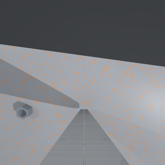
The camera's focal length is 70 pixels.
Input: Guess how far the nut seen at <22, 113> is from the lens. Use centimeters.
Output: 10.1 cm.
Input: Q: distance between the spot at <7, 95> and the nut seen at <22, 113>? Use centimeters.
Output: 3.2 cm.
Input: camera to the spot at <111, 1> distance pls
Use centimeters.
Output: 8.2 cm.
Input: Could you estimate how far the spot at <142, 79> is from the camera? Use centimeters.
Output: 9.4 cm.
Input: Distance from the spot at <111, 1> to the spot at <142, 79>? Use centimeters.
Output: 9.9 cm.
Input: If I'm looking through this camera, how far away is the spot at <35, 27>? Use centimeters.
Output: 8.7 cm.
